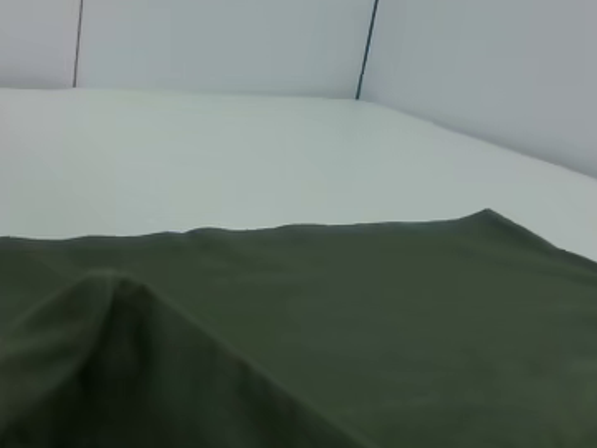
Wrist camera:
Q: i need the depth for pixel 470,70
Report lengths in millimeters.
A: About 1127 mm from the camera.
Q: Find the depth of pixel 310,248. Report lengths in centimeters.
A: It's 61.2 cm away.
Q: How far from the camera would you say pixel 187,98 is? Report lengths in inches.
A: It's roughly 40.9 in from the lens.
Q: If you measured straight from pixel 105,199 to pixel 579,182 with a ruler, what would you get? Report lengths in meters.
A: ~0.504 m
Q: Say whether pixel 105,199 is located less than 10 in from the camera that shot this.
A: No
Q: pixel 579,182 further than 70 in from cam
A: No
